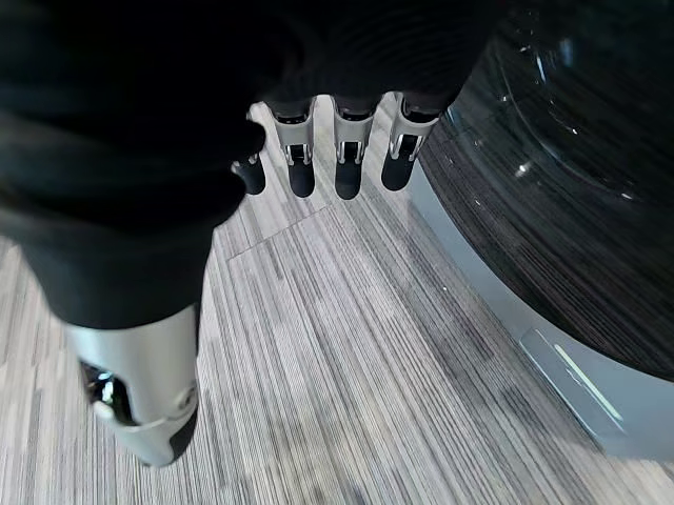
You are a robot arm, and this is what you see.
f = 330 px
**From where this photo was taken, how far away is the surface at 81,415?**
30.3 inches

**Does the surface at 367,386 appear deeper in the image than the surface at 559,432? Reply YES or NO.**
YES

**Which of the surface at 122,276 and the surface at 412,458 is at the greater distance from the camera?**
The surface at 412,458

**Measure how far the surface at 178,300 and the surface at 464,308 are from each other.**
23.9 inches

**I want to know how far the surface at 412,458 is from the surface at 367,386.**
5.1 inches

